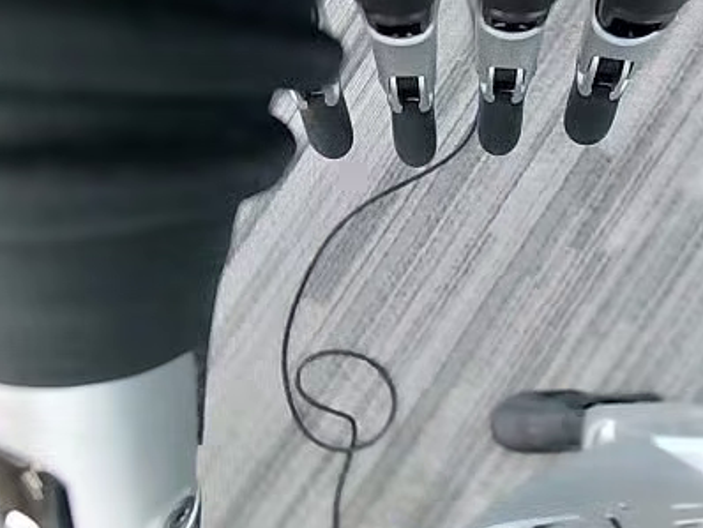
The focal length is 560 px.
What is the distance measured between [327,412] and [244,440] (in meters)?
0.106

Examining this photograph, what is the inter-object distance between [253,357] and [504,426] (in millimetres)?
300

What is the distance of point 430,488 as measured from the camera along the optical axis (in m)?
0.612

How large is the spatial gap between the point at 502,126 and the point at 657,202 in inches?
19.03

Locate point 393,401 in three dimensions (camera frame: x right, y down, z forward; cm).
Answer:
(4.7, 15.6, 62.8)

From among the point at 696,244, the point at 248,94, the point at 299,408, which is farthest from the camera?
the point at 299,408

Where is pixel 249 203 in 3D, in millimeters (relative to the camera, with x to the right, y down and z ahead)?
(-122, -73, 690)

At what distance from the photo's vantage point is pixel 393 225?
25.31 inches

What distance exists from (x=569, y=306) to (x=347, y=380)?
263mm

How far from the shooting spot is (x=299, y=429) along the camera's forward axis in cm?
65.2

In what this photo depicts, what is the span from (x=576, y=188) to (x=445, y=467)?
0.340 metres

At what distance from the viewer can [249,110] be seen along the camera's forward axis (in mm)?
67

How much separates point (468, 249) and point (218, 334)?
31.6 cm

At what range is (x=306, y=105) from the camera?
15.9 centimetres

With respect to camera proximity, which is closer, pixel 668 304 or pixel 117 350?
pixel 117 350

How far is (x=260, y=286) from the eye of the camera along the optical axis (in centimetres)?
67.8

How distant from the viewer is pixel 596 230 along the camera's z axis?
0.589 metres

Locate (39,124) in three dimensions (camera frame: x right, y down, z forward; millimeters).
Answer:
(-28, -13, 53)

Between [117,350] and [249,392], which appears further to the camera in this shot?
[249,392]

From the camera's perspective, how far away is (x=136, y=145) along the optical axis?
5.7 centimetres

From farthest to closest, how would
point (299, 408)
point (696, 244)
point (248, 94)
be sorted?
point (299, 408) → point (696, 244) → point (248, 94)

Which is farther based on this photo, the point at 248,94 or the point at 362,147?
the point at 362,147

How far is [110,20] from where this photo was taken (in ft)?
0.171
